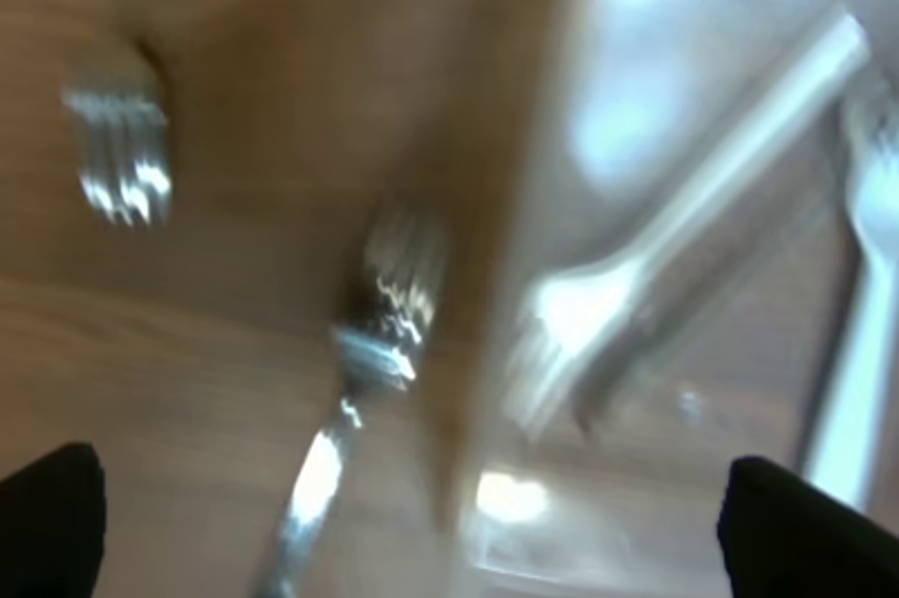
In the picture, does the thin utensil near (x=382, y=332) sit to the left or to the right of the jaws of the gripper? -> left
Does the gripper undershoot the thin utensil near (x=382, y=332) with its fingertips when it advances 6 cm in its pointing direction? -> yes
